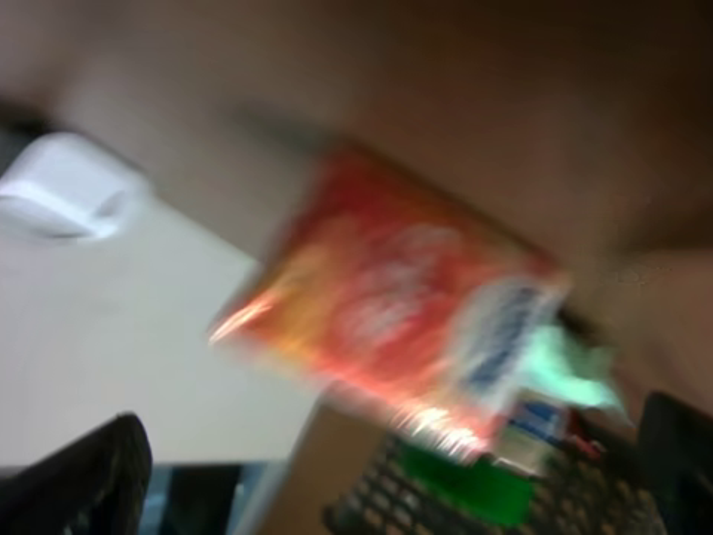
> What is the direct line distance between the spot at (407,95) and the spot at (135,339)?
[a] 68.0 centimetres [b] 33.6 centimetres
[a]
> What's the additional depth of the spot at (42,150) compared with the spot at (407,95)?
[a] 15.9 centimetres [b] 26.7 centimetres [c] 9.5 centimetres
[b]
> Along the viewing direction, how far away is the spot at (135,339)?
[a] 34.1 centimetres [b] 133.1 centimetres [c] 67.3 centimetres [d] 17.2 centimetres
[c]
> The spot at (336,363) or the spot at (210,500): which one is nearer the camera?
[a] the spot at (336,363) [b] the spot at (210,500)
[a]
